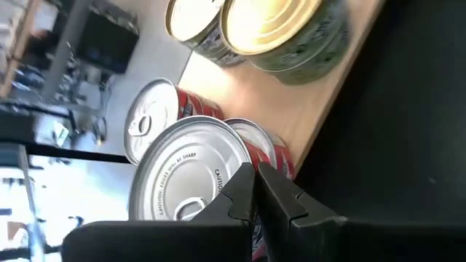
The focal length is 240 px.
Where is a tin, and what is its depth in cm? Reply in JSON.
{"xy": [266, 140], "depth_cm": 17.6}
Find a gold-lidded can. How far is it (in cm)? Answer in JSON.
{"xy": [279, 32], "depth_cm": 14.7}
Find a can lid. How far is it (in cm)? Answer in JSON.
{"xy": [261, 22], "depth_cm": 15.9}
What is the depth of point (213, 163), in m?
0.13
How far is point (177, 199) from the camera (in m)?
0.14
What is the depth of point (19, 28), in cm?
211.1
